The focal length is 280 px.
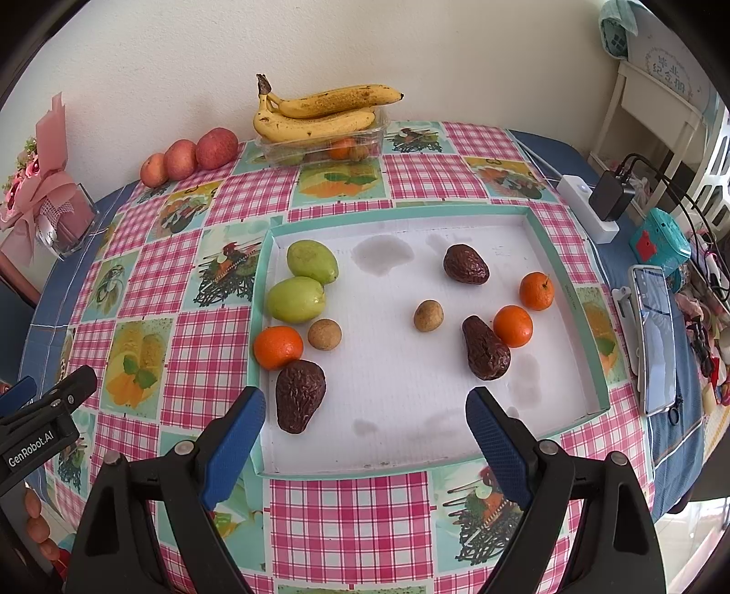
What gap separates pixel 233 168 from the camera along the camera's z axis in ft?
1.308

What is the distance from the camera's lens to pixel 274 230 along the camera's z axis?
0.272 metres

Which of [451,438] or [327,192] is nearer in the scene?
[451,438]

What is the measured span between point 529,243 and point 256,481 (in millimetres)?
364

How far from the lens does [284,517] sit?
0.171 m

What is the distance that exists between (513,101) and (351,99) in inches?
13.35

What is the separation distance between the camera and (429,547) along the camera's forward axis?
15.4 centimetres

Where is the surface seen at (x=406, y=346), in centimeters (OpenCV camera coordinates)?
(3.6, 2.7, 23.2)

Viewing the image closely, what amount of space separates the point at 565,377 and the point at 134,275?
53.7 cm

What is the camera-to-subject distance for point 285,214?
1.031 feet

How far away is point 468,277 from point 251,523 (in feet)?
0.928

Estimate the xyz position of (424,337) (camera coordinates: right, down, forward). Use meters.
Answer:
(0.051, 0.020, 0.235)

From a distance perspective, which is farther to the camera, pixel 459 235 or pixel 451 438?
pixel 459 235

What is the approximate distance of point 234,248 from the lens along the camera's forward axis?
303 millimetres

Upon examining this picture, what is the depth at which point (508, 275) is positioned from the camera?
10.15 inches

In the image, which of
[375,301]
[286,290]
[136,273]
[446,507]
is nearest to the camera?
[446,507]

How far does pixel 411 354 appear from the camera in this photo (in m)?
0.228

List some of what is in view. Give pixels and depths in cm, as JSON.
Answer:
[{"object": "pink-checked plastic cloth", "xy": [347, 517], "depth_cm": 17.1}]
